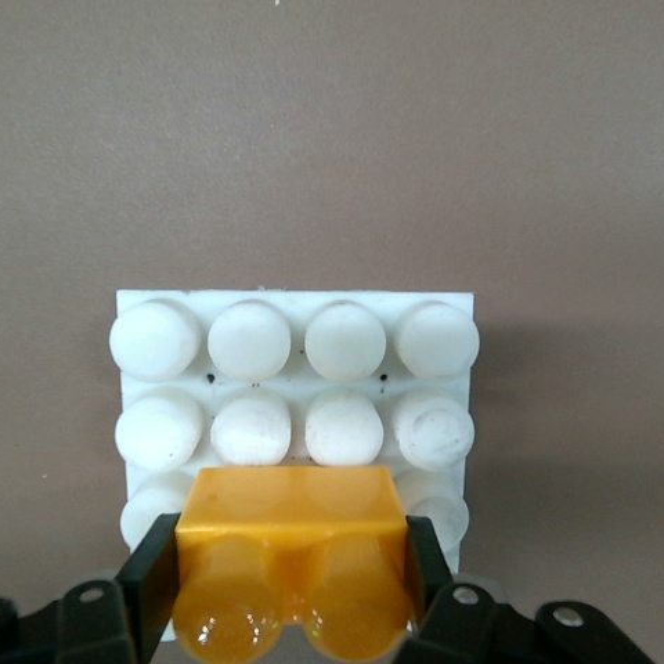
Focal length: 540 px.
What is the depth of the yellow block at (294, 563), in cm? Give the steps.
Real span ≈ 5.9 cm
Edges: (179, 565), (403, 562)
Apparent span = sqrt((403 - 179)^2 + (565 - 562)^2) = 224 px
Distance from the camera = focal length * real span / apparent span = 540 * 5.9 / 224 = 14.2 cm
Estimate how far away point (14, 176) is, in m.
0.184
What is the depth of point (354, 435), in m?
0.182
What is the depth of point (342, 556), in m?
0.136
